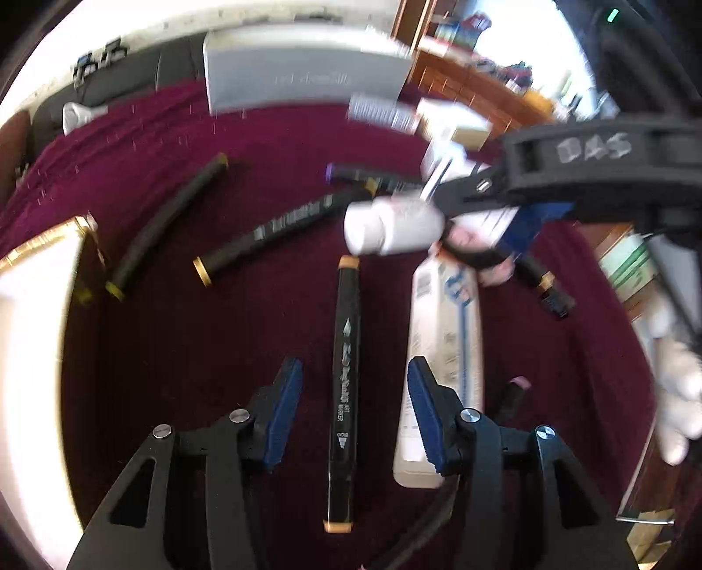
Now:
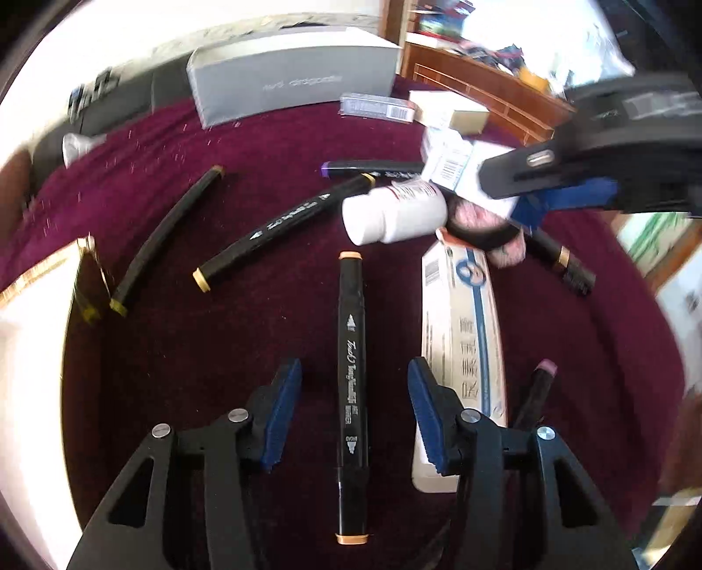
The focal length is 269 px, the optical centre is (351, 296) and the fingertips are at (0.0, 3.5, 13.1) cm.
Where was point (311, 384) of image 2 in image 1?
[306, 383]
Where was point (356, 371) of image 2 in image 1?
[350, 373]
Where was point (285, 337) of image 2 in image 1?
[283, 338]
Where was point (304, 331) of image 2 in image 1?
[302, 333]
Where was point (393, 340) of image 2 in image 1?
[384, 347]
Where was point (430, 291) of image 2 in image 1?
[420, 304]
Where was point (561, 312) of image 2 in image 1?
[539, 333]
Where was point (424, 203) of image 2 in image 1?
[422, 217]
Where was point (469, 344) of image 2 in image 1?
[452, 357]
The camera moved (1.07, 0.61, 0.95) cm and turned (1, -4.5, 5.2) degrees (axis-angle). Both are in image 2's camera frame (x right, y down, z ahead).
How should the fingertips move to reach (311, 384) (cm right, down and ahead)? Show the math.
Same point in image 1: (306, 383)
Lens distortion: small
Corrected for the turn = (306, 383) rotated by (-1, 4.5, -5.2) degrees = (335, 390)
Disparity in x = 335 − 311 = 24 px
Pixels from centre = 335 − 351 = -16 px
Depth = (focal length × move right − pixels from centre × move ahead) ÷ disparity = (269 × 1.07 − (-16) × 0.95) ÷ 24 = (287.83 − (-15.2)) ÷ 24 = 303.03 ÷ 24 = 12.6 cm
Right of the camera ≈ -2.0 cm
Down from the camera ≈ 4.3 cm
From the fingertips = (right, down, depth) − fingertips = (-2.0, 4.3, 12.6) − (0.0, 3.5, 13.1) = (-2.0, 0.8, -0.5) cm
Would closing now pinch that exact spot? yes
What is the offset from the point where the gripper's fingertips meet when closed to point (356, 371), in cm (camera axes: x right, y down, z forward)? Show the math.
Same point in image 1: (350, 373)
Lens distortion: small
Corrected for the turn = (350, 373) rotated by (-1, 4.5, -5.2) degrees = (378, 377)
Disparity in x = 378 − 356 = 22 px
Pixels from centre = 378 − 351 = 27 px
Depth = (focal length × move right − pixels from centre × move ahead) ÷ disparity = (269 × 1.07 − 27 × 0.95) ÷ 22 = (287.83 − 25.65) ÷ 22 = 262.18 ÷ 22 = 11.9 cm
Right of the camera = (x − centre x) × depth ÷ focal length = (356 − 351) × 11.9 ÷ 269 = 0.2 cm
Down from the camera = (y − centre y) × depth ÷ focal length = (371 − 296) × 11.9 ÷ 269 = 3.3 cm
From the fingertips = (right, down, depth) − fingertips = (0.2, 3.3, 11.9) − (0.0, 3.5, 13.1) = (0.2, -0.2, -1.2) cm
Would closing now pinch that exact spot? yes
